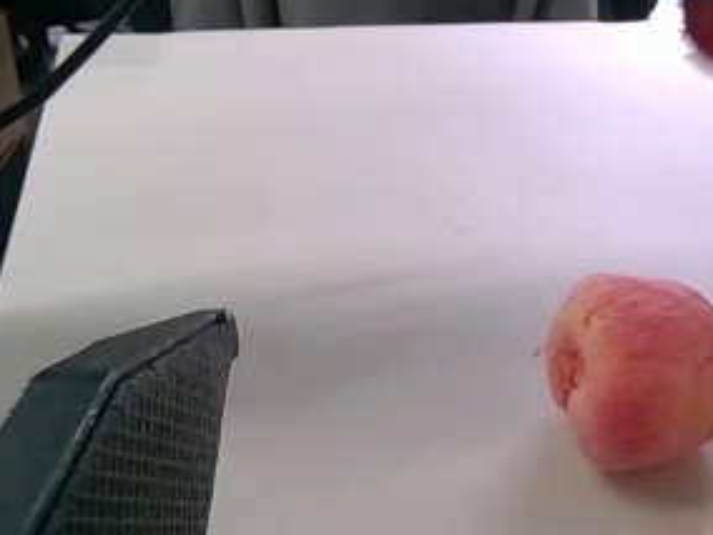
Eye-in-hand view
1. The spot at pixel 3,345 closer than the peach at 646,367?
no
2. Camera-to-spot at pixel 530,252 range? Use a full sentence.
Looking through the camera, the spot at pixel 530,252 is about 41.2 cm away.
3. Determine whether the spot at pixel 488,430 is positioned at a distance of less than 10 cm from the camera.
no
